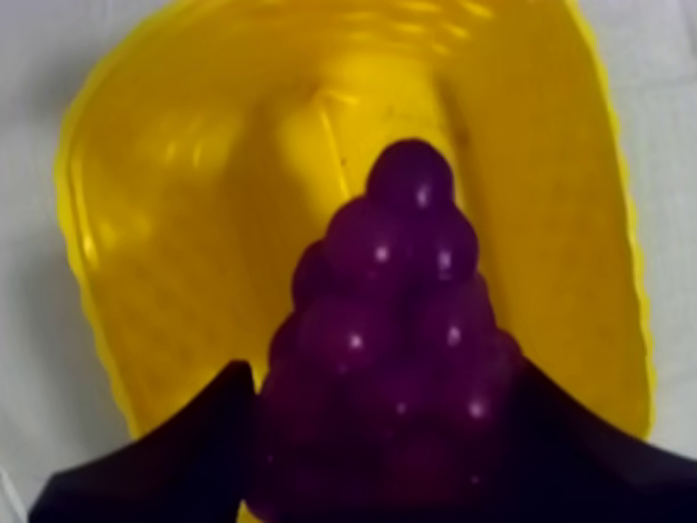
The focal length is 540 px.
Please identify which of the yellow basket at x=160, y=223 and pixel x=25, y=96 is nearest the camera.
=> The yellow basket at x=160, y=223
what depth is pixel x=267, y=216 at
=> 0.276 m
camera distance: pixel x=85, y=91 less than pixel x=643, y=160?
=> Yes
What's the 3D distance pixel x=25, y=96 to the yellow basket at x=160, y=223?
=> 0.156 m
